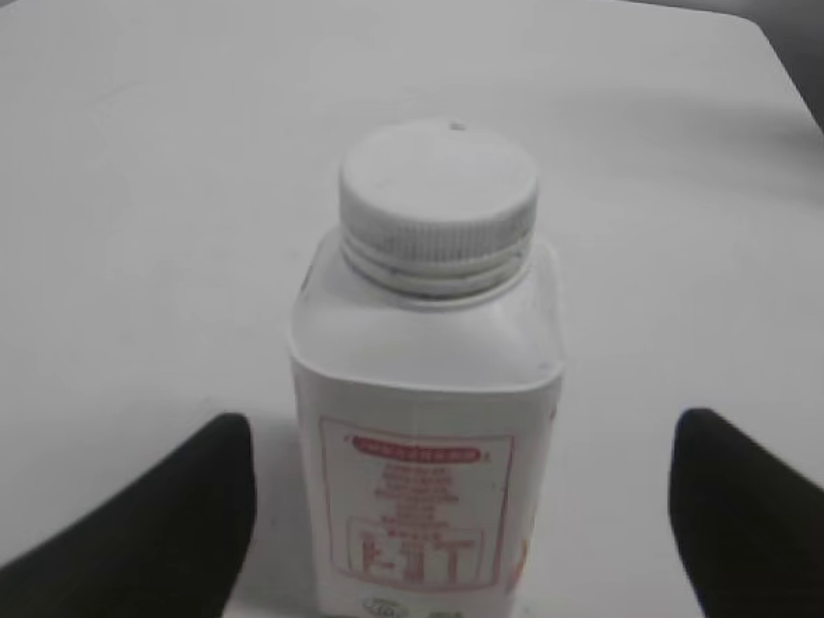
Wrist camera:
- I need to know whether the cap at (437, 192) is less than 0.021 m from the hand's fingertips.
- No.
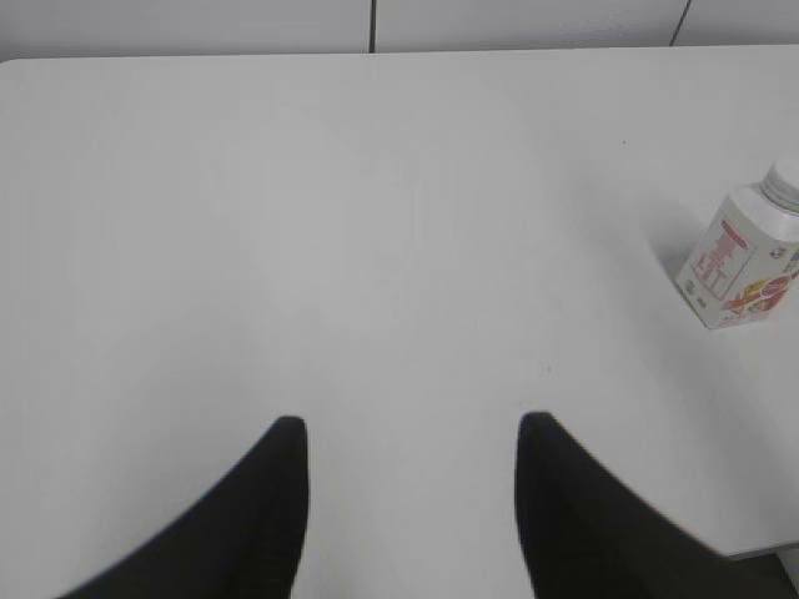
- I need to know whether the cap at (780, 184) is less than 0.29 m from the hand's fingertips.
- No.
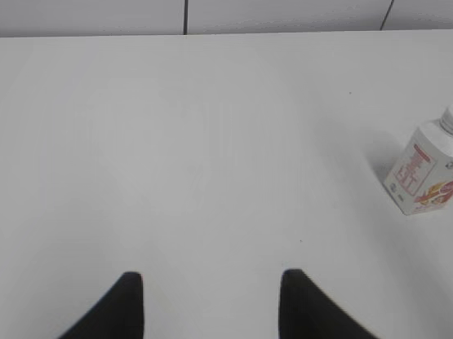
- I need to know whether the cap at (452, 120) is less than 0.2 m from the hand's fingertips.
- No.
